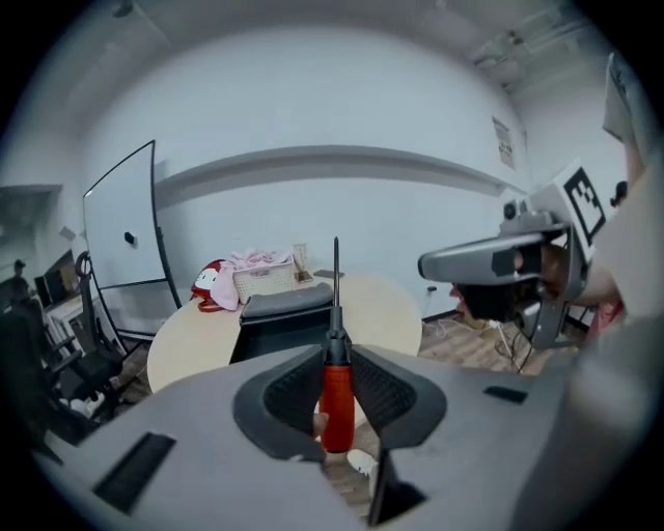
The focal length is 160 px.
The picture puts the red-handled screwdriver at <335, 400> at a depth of ten centimetres.
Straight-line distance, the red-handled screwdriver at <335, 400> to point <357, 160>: one hundred twelve centimetres.
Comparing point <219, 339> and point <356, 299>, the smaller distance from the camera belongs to point <219, 339>.
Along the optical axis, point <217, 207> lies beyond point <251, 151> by sixteen centimetres.
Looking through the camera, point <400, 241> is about one hundred six centimetres away.
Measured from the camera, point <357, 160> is eighty-nine centimetres away.
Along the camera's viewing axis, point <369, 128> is seventy-four centimetres out.
